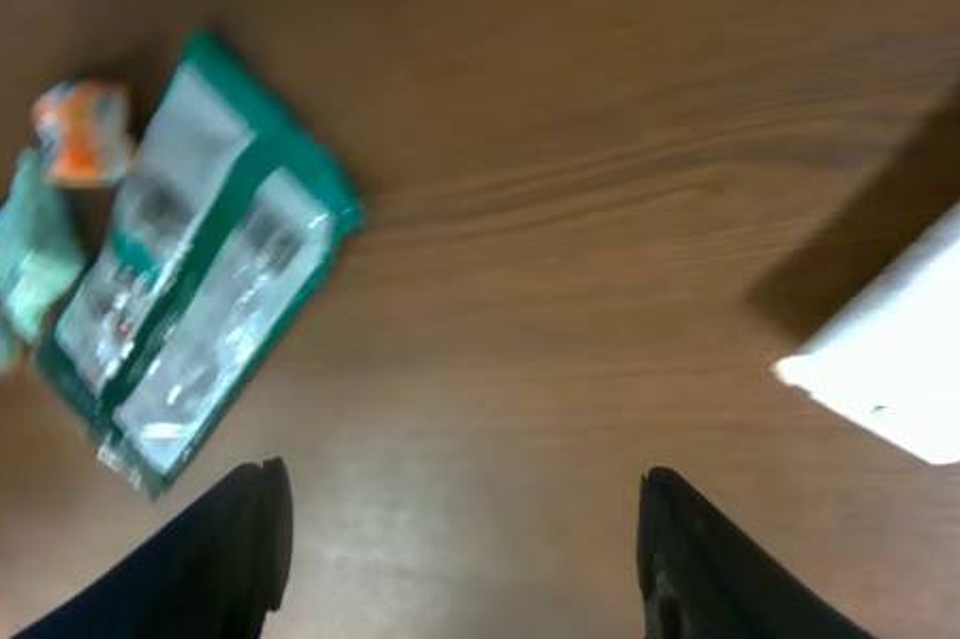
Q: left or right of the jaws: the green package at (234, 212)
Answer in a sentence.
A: Measured against the claw, the green package at (234, 212) lies left.
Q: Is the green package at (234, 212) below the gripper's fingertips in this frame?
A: No.
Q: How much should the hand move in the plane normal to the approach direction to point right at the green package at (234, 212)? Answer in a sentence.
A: To center the green package at (234, 212) on the tool axis, the gripper moves 11.3 centimeters to the left and 6.1 centimeters down.
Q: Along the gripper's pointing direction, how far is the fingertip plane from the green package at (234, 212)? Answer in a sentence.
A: Along where the gripper points, the separation between its tips and the green package at (234, 212) is 26.7 centimeters.
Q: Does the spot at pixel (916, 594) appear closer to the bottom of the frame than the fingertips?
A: Yes.
